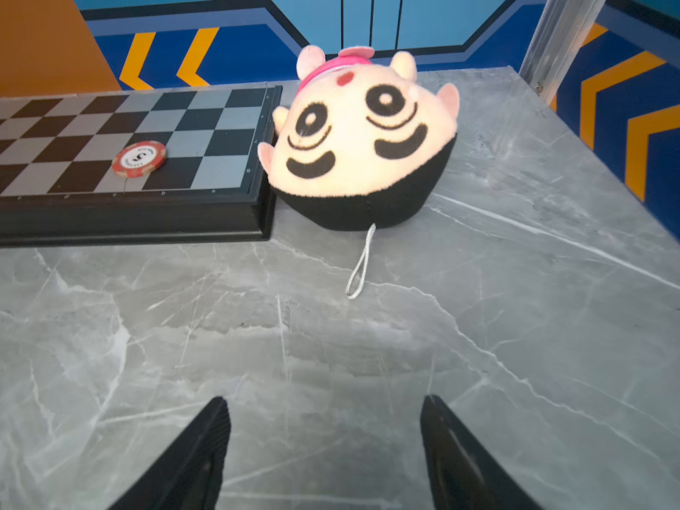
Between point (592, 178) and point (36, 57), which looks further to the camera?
point (36, 57)

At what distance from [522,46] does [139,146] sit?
48.0cm

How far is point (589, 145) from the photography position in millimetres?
352

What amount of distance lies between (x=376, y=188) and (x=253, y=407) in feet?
0.43

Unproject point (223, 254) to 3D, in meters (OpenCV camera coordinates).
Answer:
(-0.087, 0.000, 0.209)

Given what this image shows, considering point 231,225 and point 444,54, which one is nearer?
point 231,225

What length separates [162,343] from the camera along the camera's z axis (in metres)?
0.17

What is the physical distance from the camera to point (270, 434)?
0.477ft

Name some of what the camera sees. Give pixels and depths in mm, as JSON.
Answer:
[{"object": "black chessboard", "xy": [58, 132], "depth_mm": 241}, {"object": "red poker chip", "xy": [139, 158], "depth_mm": 211}]

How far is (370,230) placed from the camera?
0.617 feet

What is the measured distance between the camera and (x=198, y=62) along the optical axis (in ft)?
1.24

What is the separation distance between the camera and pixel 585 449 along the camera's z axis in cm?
14.3

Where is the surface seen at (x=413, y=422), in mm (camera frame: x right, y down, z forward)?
(37, 79, 149)

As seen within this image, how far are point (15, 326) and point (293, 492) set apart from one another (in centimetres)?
20.5

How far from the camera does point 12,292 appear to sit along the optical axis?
191 mm

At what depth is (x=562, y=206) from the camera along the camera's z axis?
0.23 m

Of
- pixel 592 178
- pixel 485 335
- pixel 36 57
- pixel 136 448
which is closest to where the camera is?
pixel 136 448

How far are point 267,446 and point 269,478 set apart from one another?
0.01 metres
